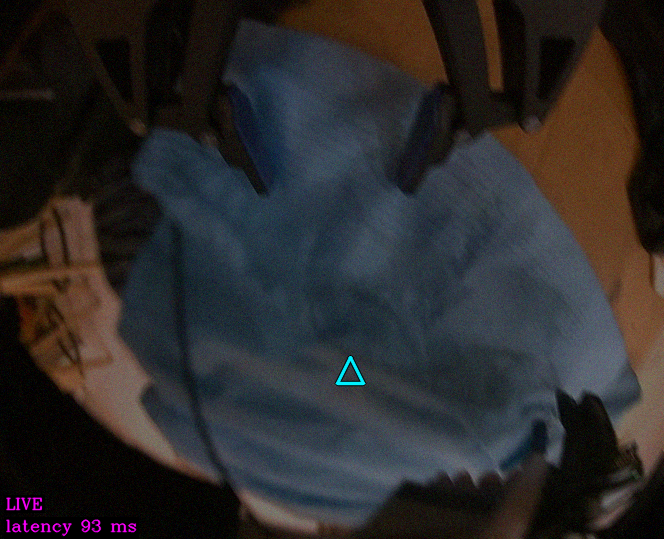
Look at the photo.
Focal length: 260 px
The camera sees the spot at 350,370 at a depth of 145 millimetres.
